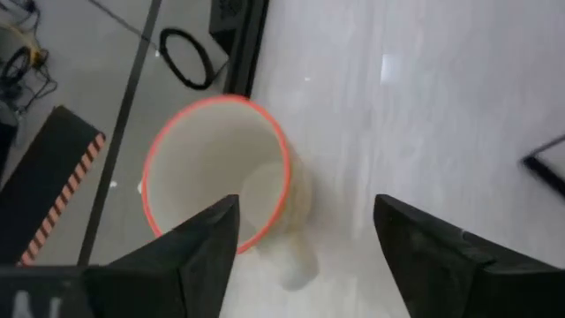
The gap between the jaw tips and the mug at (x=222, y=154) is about 96 mm.
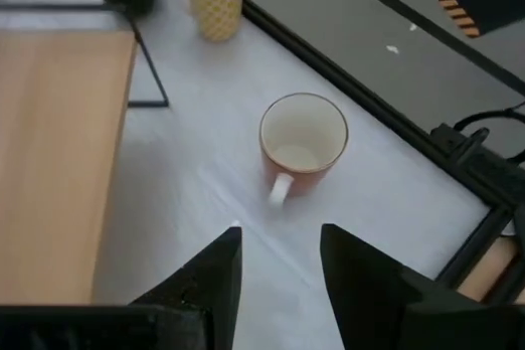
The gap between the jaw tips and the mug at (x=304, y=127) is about 251 mm.
